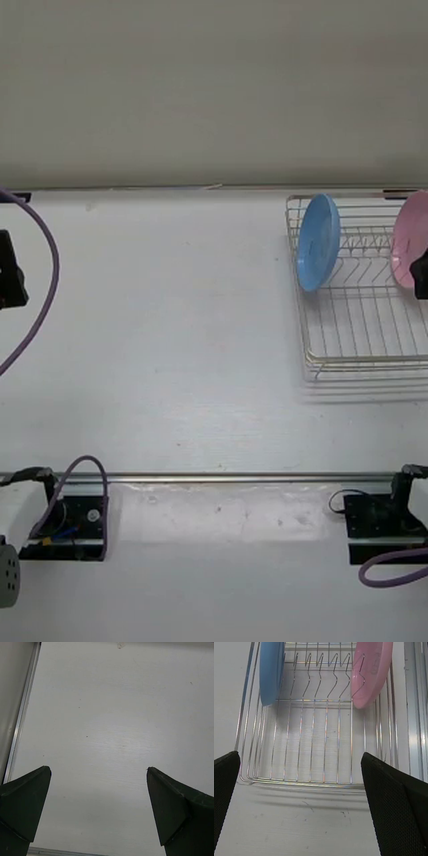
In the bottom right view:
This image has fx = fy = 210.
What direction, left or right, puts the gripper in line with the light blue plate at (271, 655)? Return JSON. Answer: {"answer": "left"}
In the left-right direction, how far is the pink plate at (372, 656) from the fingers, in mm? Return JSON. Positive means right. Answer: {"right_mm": 143}
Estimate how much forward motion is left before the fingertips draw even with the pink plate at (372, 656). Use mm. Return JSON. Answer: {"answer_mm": 326}
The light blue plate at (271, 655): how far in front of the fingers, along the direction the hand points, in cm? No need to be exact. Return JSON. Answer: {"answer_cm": 25}
